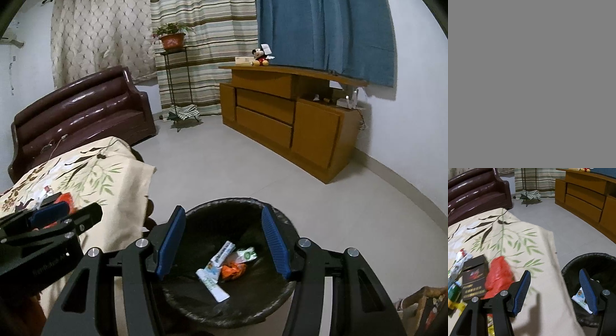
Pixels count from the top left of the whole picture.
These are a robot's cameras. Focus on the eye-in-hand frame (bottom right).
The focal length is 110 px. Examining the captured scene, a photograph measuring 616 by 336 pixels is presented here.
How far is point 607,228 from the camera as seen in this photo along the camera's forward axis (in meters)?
0.956

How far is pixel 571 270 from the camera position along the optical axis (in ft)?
1.063

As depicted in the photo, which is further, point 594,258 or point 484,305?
point 594,258

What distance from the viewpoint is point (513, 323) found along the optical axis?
0.406 ft

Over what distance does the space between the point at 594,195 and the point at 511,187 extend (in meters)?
1.847

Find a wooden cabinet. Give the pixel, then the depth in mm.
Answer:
(596,203), 955 mm

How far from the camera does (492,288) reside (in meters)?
0.129

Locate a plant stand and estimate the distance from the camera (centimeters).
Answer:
(524, 173), 153.8 centimeters

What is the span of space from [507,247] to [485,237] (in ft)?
0.292

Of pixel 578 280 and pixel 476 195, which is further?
pixel 476 195

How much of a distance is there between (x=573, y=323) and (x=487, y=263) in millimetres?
185

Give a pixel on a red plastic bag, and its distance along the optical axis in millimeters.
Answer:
(498,278), 136 millimeters

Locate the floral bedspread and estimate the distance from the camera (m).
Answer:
(518, 237), 0.249 m

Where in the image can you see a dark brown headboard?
(463,194)

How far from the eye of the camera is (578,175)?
3.111 ft

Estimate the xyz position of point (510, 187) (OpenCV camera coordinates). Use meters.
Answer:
(-0.575, -1.442, 2.062)

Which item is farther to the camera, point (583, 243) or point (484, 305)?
point (583, 243)

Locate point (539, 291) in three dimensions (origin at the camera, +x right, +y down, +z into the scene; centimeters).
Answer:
(0.9, 6.0, 15.4)

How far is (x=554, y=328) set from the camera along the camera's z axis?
0.112 m

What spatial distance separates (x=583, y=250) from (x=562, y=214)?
29.96 inches

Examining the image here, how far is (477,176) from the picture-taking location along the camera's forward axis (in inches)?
58.87

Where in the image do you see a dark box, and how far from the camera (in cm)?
[474,276], 16.4 cm

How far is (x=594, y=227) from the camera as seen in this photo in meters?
1.170
